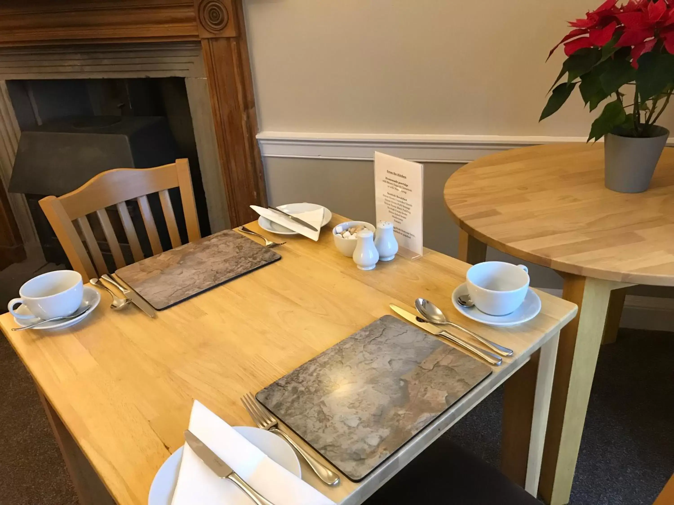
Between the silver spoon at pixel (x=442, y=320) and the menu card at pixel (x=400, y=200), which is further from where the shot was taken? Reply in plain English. The menu card, by depth.
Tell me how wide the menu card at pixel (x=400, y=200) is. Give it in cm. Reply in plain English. The menu card at pixel (x=400, y=200): about 8.1 cm.
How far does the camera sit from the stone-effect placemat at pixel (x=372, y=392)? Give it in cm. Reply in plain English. Maybe 95.1 cm.
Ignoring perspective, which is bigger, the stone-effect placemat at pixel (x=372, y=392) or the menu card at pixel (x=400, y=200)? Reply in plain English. The stone-effect placemat is bigger.
